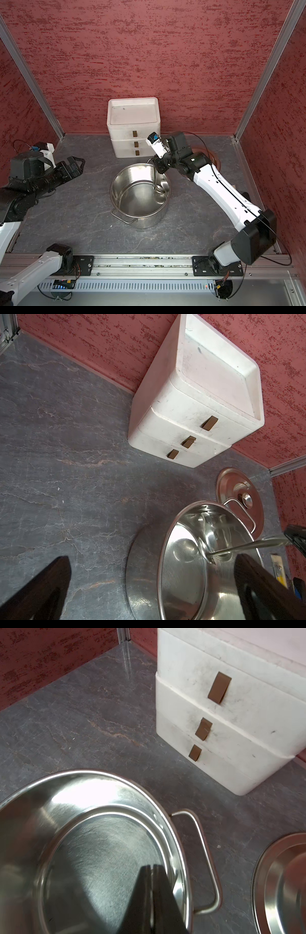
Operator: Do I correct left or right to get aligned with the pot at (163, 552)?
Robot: Right
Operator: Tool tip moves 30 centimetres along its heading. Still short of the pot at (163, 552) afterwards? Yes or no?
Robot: No
